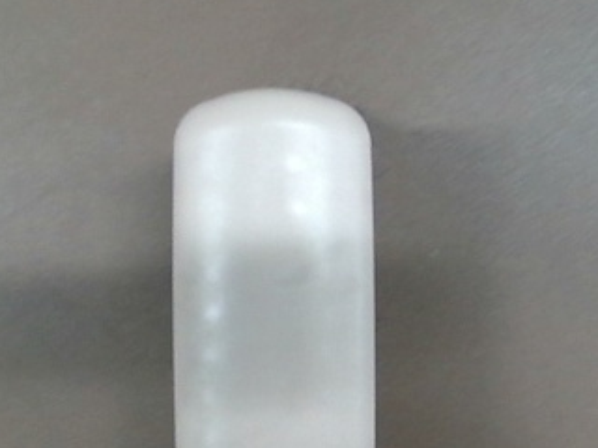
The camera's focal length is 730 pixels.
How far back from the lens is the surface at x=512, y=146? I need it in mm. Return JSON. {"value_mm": 179}
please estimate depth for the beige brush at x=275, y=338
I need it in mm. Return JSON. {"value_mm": 132}
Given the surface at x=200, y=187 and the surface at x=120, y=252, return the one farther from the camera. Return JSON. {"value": "surface at x=120, y=252"}
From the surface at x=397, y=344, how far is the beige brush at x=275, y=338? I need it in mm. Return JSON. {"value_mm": 60}
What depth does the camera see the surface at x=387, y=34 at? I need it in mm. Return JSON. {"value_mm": 182}
